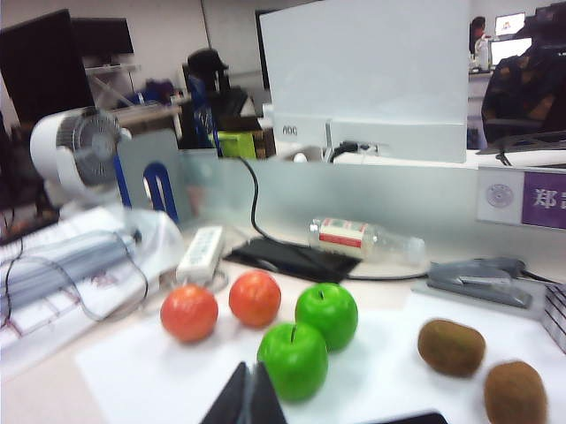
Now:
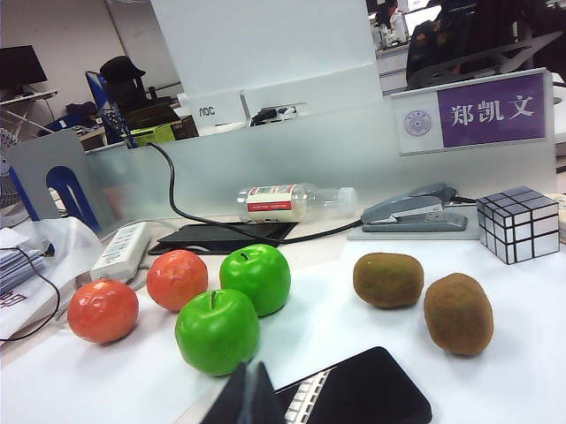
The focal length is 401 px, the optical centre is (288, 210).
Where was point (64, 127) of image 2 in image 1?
[141, 101]
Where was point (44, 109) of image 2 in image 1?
[126, 80]
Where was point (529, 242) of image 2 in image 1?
out of view
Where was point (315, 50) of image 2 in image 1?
[408, 99]
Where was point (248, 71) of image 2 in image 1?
[338, 104]
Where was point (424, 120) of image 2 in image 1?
[507, 195]
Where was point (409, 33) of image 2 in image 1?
[493, 62]
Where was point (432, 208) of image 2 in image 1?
[500, 281]
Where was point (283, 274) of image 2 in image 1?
[352, 317]
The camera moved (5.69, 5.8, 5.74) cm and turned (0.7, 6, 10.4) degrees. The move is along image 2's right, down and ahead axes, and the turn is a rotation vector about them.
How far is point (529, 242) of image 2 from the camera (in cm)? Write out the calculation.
Same point in image 1: out of view, so can't triangulate
Depth ≈ 41.8 cm
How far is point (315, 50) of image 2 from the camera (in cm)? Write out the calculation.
Same point in image 1: (408, 99)
Lens distortion: small
With the camera's turn undone = (408, 99) rotated by (-0.7, -6, -10.4) degrees = (343, 91)
Parallax in y = 91 − 50 = 41 px
Pixels from centre = 91 − 210 = -119 px
Depth = (focal length × move down − pixels from centre × move ahead) / parallax = (401 × 5.8 − (-119) × 5.74) / 41 = (2325.8 − (-683.06)) / 41 = 3008.86 / 41 = 73.4 cm
